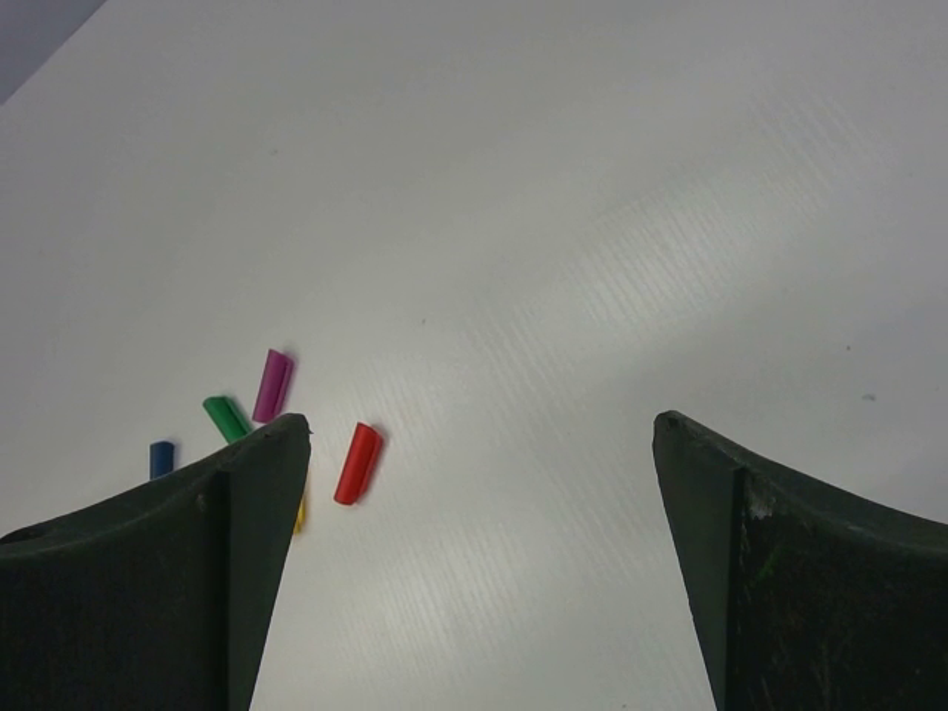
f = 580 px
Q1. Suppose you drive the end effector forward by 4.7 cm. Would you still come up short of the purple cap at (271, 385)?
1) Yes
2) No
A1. 1)

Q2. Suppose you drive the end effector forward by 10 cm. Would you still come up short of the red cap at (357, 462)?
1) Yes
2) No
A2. 2)

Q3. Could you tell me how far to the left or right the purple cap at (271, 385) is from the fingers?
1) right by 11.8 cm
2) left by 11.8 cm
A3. 2)

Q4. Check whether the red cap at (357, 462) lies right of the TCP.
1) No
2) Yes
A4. 1)

